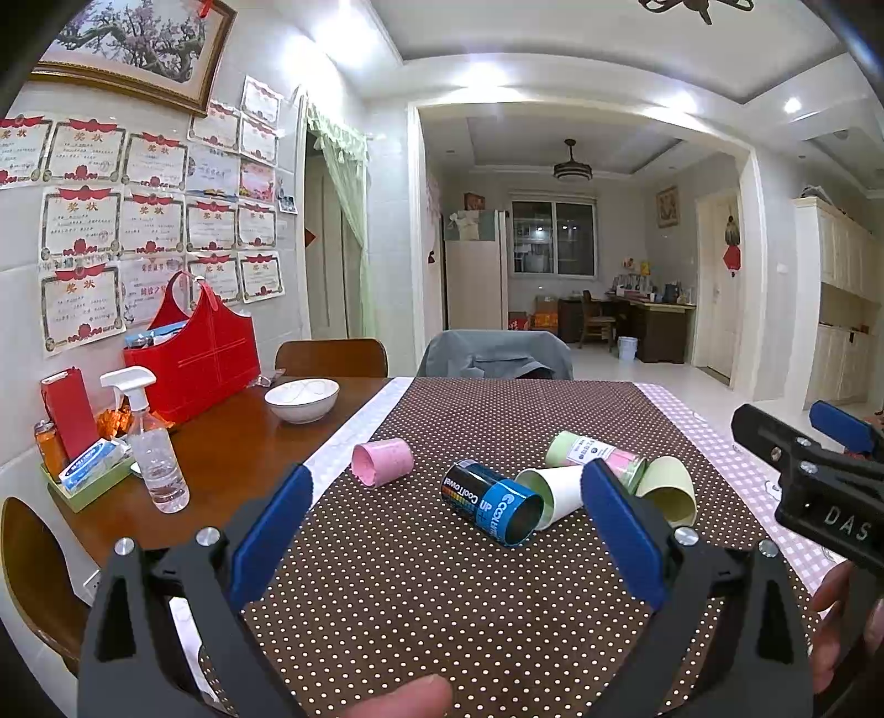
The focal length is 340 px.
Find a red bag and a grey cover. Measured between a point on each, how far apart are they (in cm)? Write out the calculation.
Red bag: pixel (210, 360), depth ≈ 75.0 cm
Grey cover: pixel (458, 352), depth ≈ 115.1 cm
Difference in the image plane ≈ 67.5 cm
Depth difference = 115.1 - 75.0 = 40.1 cm
Straight-line distance = √(difference in the image plane² + depth difference²) = √(67.5² + 40.1²) = 78.5 cm
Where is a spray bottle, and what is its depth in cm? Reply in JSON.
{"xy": [173, 497], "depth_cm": 35.2}
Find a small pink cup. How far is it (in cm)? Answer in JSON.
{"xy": [379, 462], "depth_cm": 43.7}
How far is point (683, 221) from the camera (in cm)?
321.8
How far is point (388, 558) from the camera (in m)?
0.322
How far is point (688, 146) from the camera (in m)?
2.300
